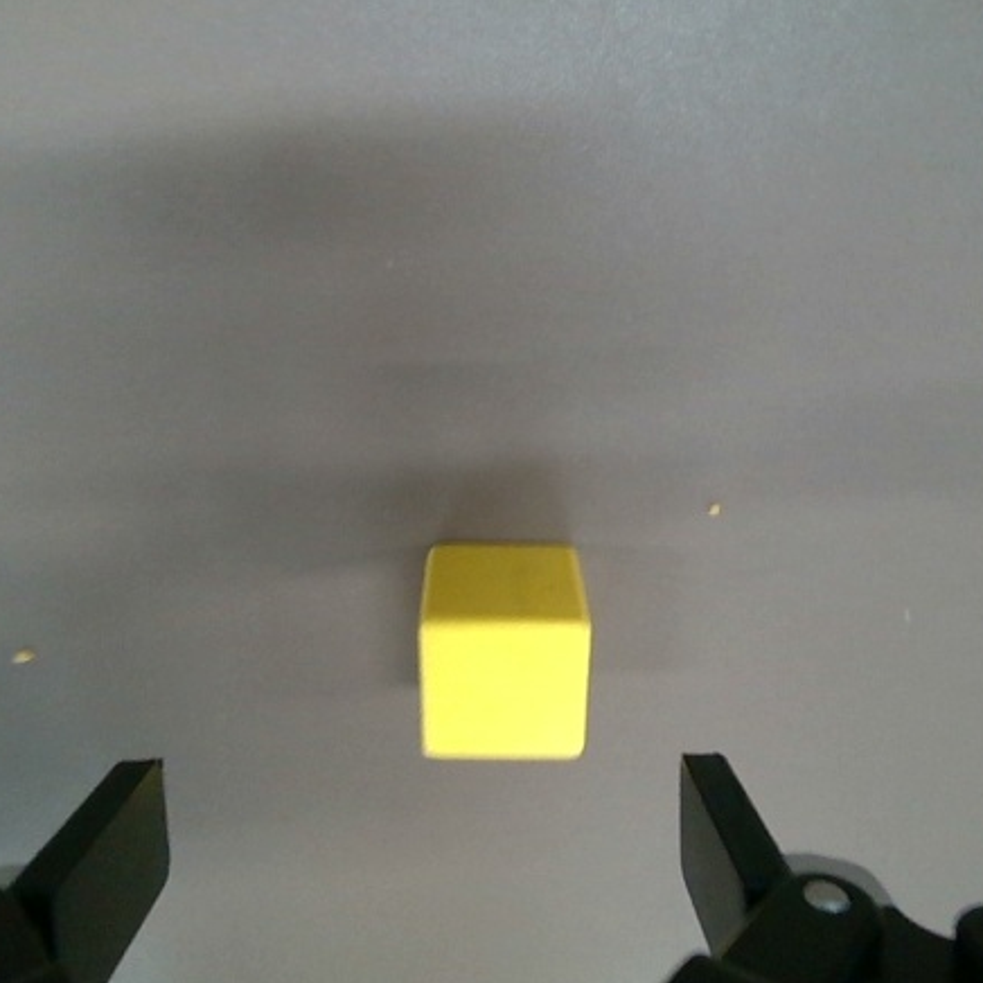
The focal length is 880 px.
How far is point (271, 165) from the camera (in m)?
0.249
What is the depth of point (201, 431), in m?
0.279
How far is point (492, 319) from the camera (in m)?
0.265
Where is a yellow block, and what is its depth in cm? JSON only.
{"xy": [506, 652], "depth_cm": 25.6}
